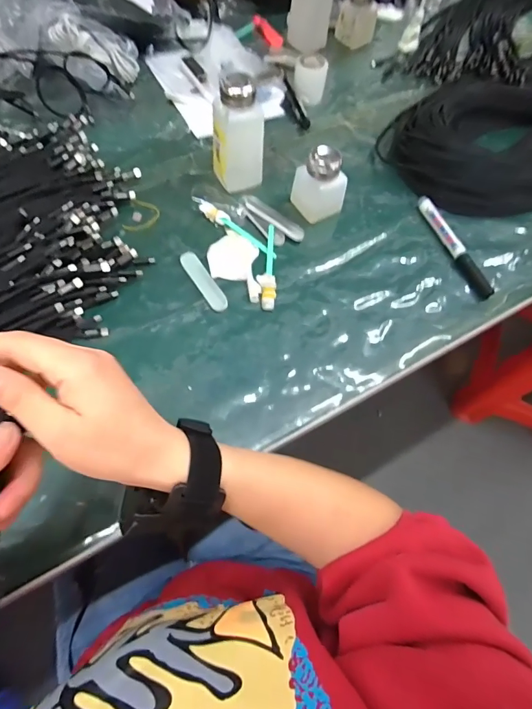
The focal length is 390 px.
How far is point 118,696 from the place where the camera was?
224mm

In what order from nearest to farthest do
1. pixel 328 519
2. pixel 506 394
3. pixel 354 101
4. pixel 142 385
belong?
pixel 328 519 < pixel 142 385 < pixel 354 101 < pixel 506 394

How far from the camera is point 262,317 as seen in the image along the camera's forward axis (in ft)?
1.456

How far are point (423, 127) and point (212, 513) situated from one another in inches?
24.27

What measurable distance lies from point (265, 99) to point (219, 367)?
0.461 meters

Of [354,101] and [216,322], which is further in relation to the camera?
[354,101]

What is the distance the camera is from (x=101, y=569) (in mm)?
495

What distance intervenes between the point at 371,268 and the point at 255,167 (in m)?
0.202

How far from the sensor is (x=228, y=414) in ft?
1.296

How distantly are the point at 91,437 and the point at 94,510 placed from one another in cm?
20.3

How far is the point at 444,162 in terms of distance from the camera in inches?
20.77

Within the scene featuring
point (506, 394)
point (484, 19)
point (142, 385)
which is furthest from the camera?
point (506, 394)

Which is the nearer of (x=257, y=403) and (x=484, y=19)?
(x=257, y=403)

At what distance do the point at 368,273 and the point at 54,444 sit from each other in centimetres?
39.8

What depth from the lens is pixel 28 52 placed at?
0.568 meters

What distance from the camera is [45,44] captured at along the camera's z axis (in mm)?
585

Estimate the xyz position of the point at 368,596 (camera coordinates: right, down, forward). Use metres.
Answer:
(0.063, 0.149, 0.241)

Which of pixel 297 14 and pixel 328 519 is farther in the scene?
pixel 297 14

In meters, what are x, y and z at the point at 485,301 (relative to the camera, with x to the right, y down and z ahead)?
(0.266, -0.064, 0.477)

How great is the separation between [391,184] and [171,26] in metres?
0.504

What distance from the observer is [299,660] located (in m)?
0.214

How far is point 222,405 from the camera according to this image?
0.399 m

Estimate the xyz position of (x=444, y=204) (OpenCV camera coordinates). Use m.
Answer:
(0.257, -0.217, 0.566)
